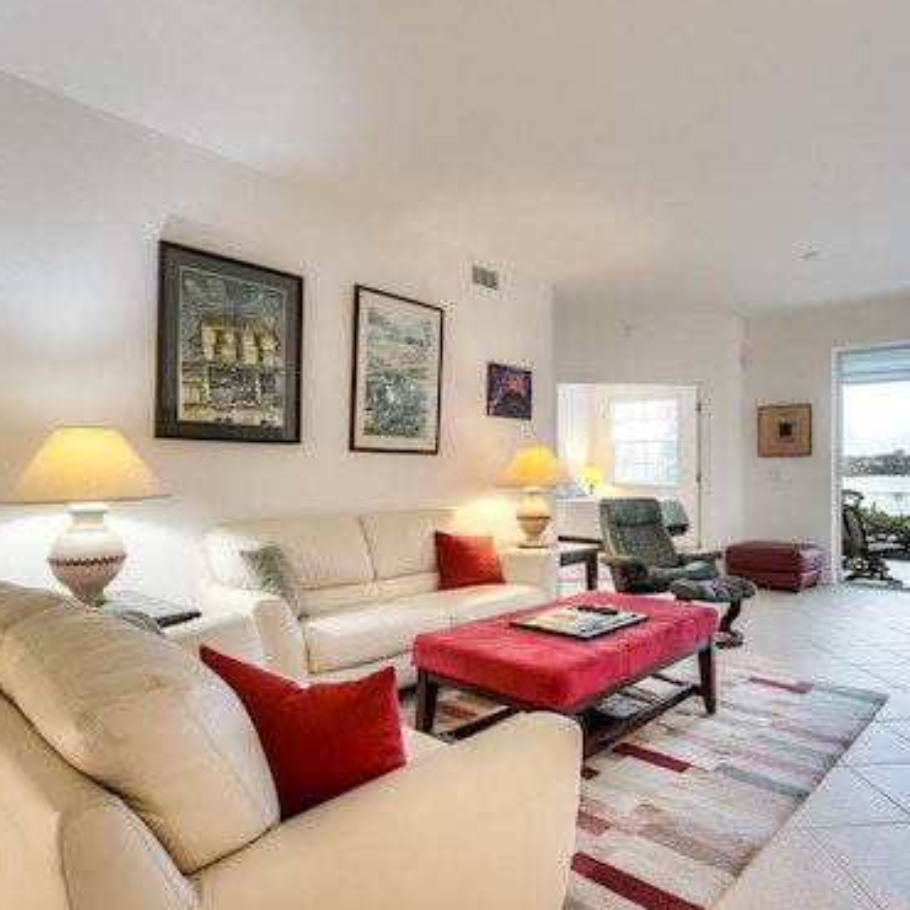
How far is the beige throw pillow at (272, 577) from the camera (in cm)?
293.4
